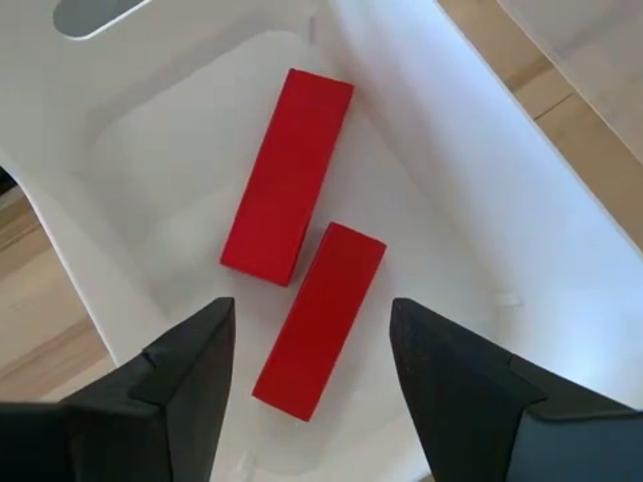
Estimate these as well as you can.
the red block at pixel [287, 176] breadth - 1.2 inches.
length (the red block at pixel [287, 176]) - 3.6 inches.
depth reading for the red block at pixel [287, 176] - 7.2 inches.
